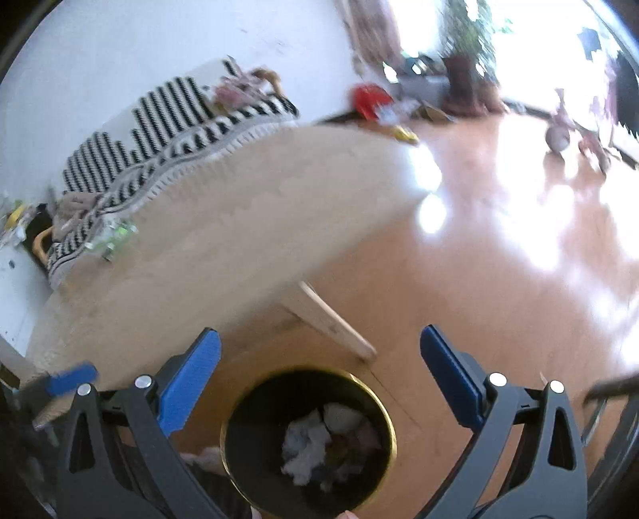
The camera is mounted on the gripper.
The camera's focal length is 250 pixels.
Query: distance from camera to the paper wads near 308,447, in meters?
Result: The z-distance from the camera to the paper wads near 308,447 is 0.390 m.
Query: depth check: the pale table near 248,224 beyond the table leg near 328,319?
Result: No.
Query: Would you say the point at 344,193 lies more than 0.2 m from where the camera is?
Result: Yes.
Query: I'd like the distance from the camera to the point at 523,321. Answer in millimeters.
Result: The z-distance from the camera to the point at 523,321 is 540 mm.
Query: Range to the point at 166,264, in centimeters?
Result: From where the picture was taken, the point at 166,264 is about 29.5 cm away.
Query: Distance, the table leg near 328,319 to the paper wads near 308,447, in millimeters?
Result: The straight-line distance between the table leg near 328,319 and the paper wads near 308,447 is 278 mm.
